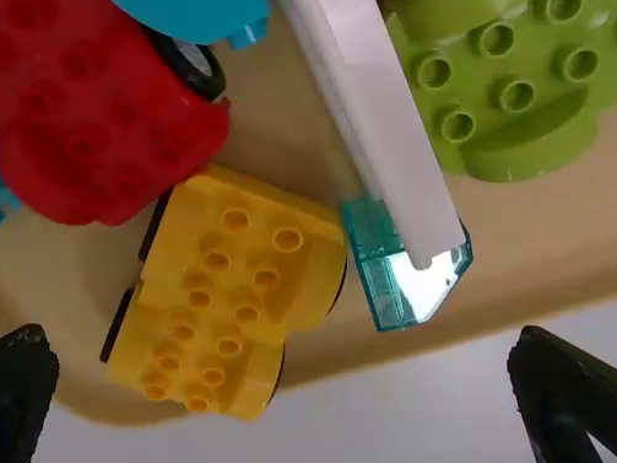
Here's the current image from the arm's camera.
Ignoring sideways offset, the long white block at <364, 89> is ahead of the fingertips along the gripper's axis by 0.039 m.
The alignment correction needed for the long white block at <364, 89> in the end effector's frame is 0.020 m right and 0.042 m up.
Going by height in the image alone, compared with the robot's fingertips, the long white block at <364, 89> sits higher.
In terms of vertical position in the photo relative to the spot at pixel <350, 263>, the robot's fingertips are further down.
